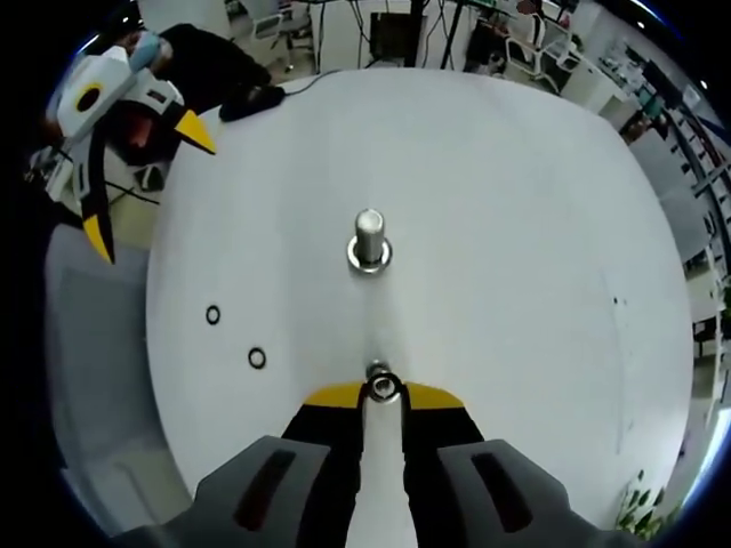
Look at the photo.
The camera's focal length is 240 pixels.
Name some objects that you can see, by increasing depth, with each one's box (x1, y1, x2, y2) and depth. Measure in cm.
1. silver metal cylinder: [366, 360, 401, 403], 12.7 cm
2. silver metal cylinder: [354, 209, 385, 265], 14.4 cm
3. black computer mouse: [219, 86, 286, 122], 24.6 cm

